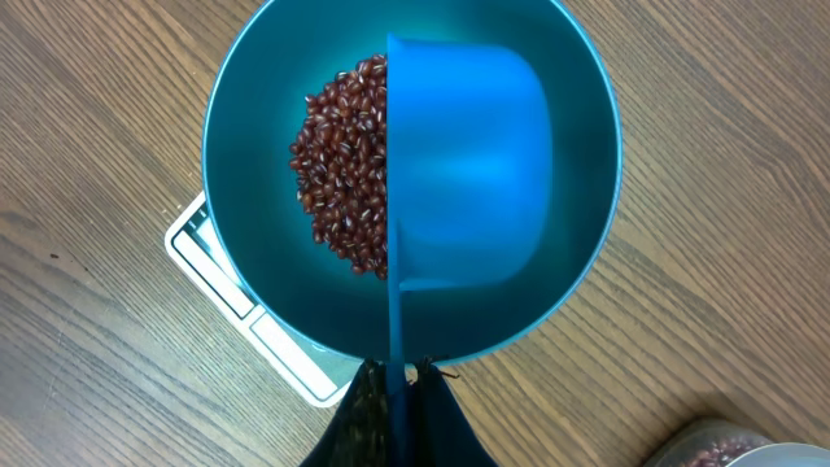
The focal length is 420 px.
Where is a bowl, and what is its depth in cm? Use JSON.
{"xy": [260, 105], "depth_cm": 19.7}
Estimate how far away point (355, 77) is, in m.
0.219
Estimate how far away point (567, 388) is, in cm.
27.7
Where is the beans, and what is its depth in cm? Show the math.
Position in the image: (345, 155)
Opposite edges: (337, 74), (338, 257)
Apparent size = sqrt((338 - 337)^2 + (257 - 74)^2) = 183 px
Real size: about 9.7 cm
Depth = focal length * real size / apparent size = 420 * 9.7 / 183 = 22.3 cm
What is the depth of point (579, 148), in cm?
18.3
